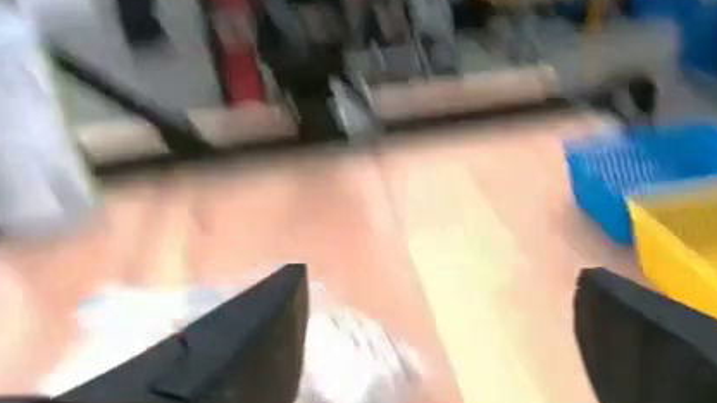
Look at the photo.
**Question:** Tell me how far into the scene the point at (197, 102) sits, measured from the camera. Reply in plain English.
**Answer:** It's roughly 2.801 m from the lens.

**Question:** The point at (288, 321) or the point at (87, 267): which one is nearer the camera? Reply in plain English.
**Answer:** the point at (288, 321)

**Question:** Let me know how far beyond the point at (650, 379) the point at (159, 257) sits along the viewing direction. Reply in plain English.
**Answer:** The gap is 0.452 m.

